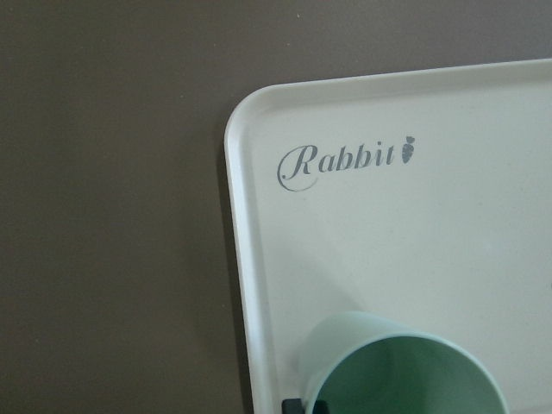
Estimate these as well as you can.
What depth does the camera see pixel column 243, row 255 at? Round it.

0.23 m

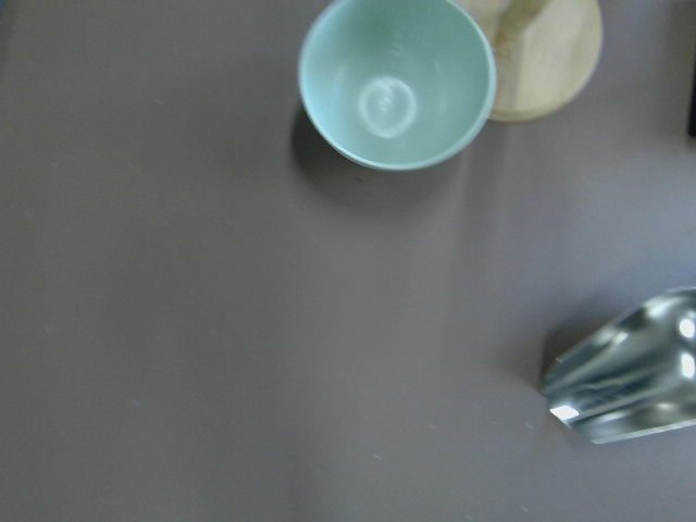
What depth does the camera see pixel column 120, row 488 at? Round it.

0.38 m

